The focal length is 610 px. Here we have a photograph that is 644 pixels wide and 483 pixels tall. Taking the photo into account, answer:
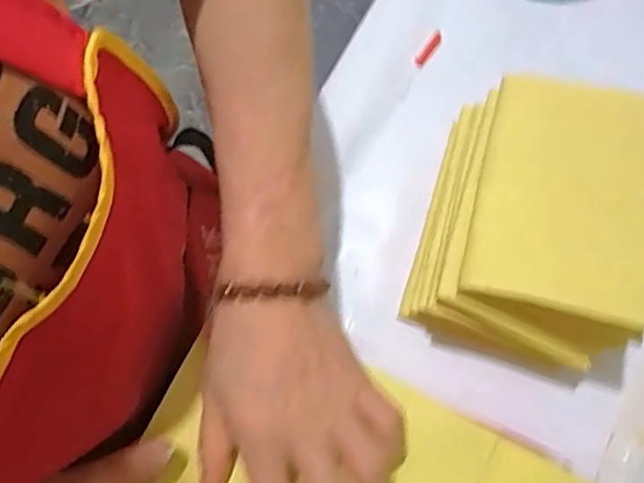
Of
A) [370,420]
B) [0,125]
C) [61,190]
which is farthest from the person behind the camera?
[370,420]

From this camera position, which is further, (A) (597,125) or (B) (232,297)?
(A) (597,125)

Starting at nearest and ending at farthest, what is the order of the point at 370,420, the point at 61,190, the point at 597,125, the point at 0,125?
the point at 0,125
the point at 61,190
the point at 370,420
the point at 597,125

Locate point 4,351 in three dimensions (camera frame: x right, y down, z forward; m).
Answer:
(-0.101, 0.035, 0.192)

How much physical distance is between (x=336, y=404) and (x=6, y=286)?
15.4 centimetres

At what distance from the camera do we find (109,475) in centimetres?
29.5

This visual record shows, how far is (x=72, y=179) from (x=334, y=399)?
153mm

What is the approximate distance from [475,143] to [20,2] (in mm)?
315

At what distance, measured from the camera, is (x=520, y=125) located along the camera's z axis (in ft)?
1.33

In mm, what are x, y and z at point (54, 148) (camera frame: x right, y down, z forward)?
(-84, -29, 190)

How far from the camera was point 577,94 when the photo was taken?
395 millimetres

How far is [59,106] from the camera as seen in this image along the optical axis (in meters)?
0.19

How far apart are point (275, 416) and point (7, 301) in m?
0.13

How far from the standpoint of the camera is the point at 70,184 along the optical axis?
7.78 inches

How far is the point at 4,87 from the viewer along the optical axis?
174 millimetres

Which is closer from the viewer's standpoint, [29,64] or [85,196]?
[29,64]

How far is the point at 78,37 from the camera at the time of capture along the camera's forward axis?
0.20 metres

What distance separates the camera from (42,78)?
18.4 cm

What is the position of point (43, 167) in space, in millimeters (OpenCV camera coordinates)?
(-87, -23, 188)

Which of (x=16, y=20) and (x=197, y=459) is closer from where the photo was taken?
(x=16, y=20)

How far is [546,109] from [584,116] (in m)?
0.02

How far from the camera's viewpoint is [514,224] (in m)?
0.40

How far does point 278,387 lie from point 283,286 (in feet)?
0.15
